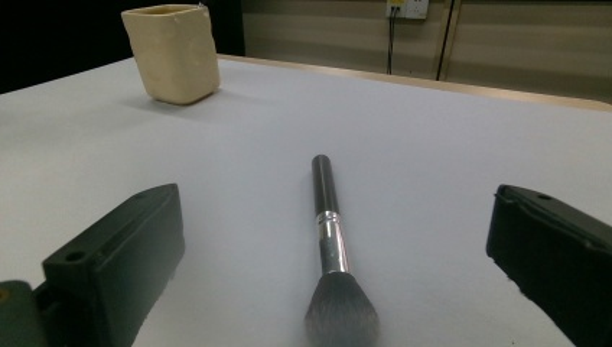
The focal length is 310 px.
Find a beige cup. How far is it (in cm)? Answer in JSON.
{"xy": [166, 28], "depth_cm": 35.0}
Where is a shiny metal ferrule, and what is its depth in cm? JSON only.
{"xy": [334, 262], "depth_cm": 17.4}
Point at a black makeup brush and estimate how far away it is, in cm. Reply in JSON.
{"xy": [341, 318], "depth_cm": 14.2}
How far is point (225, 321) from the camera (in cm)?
16.4
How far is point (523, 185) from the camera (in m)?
0.24
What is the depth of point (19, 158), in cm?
31.1
